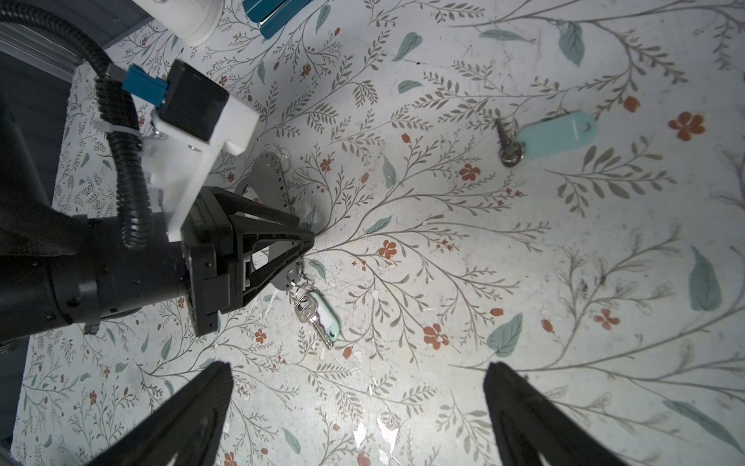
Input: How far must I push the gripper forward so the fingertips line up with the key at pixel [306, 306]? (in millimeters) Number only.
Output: 137
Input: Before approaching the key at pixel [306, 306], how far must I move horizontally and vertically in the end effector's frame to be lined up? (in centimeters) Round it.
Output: left by 5, down by 9
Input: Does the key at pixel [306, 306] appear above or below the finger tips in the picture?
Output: above
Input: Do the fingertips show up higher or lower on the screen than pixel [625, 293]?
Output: lower
